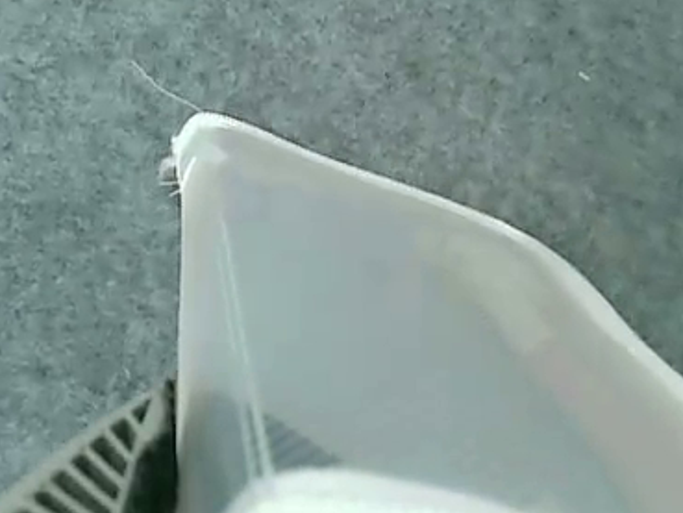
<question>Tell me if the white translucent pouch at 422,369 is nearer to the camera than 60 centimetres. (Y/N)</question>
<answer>Y</answer>
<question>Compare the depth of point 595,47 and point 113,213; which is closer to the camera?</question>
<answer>point 113,213</answer>
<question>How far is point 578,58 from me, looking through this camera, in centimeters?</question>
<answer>around 32.0 centimetres</answer>
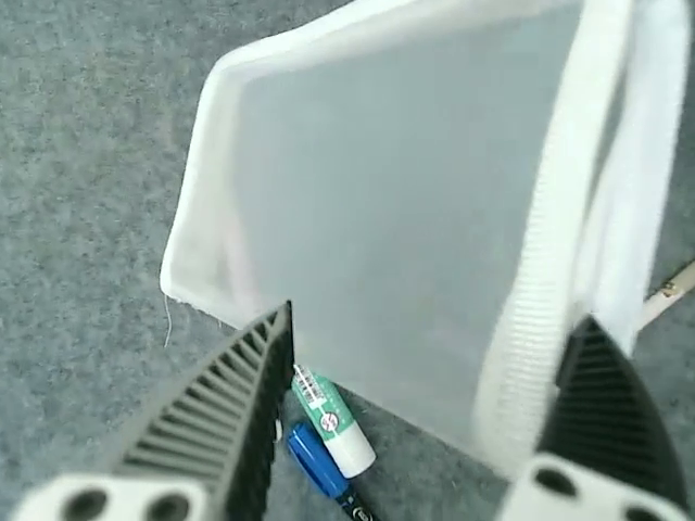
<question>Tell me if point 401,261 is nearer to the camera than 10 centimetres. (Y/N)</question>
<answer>N</answer>
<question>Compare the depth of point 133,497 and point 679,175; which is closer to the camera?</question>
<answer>point 133,497</answer>
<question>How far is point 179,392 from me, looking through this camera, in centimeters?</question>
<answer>around 7.5 centimetres</answer>
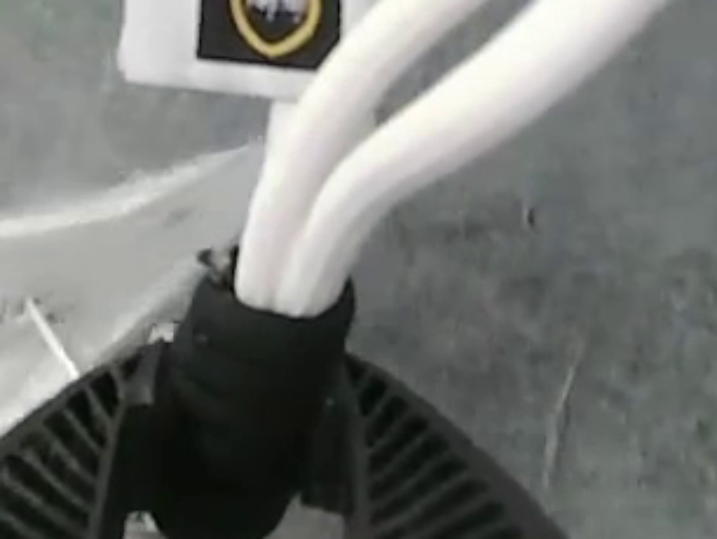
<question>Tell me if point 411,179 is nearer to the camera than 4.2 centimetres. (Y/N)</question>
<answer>N</answer>
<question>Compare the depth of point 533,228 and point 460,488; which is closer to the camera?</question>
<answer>point 460,488</answer>
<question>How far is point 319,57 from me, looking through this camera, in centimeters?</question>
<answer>around 10.6 centimetres</answer>
